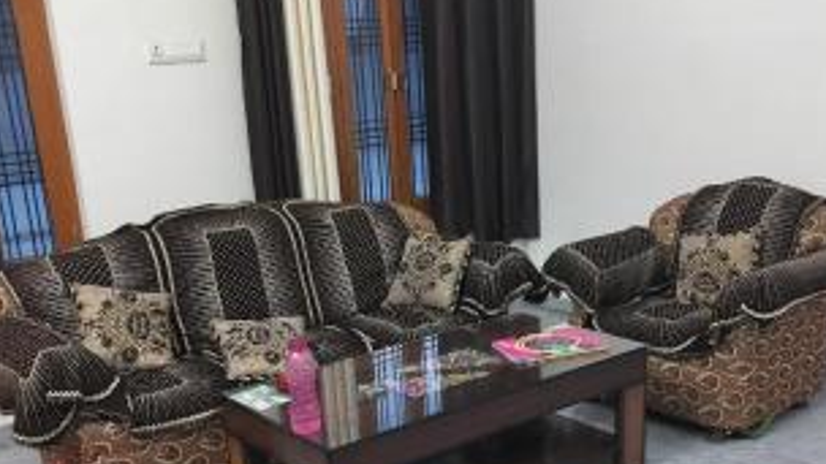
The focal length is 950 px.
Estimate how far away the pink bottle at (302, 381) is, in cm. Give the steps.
Endpoints: (299, 336), (305, 438)
True size ≈ 28.5 cm
Apparent size = sqrt((305 - 299)^2 + (438 - 336)^2) = 102 px
Distance = focal length * true size / apparent size = 950 * 28.5 / 102 = 265.4 cm
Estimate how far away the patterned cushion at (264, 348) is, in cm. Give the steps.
Endpoints: (213, 332), (304, 332)
True size ≈ 33.0 cm
Apparent size = 304 - 213 = 91 px
Distance = focal length * true size / apparent size = 950 * 33.0 / 91 = 344.5 cm
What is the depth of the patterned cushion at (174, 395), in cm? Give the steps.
Endpoints: (122, 409), (225, 381)
True size ≈ 35.0 cm
Apparent size = sqrt((225 - 122)^2 + (409 - 381)^2) = 107 px
Distance = focal length * true size / apparent size = 950 * 35.0 / 107 = 310.7 cm
